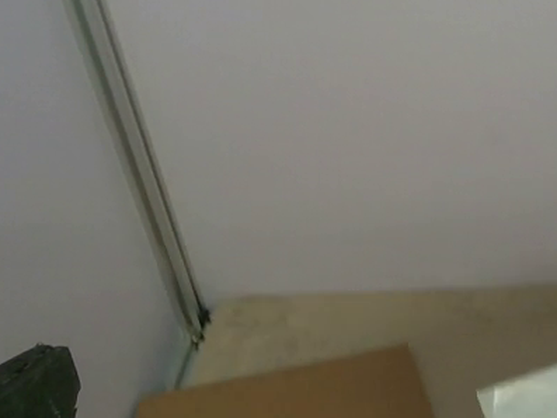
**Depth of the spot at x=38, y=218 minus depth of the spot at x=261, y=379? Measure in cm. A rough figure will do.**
About -14 centimetres

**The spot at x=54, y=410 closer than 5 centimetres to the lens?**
No

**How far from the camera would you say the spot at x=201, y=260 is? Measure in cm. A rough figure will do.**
About 71 centimetres

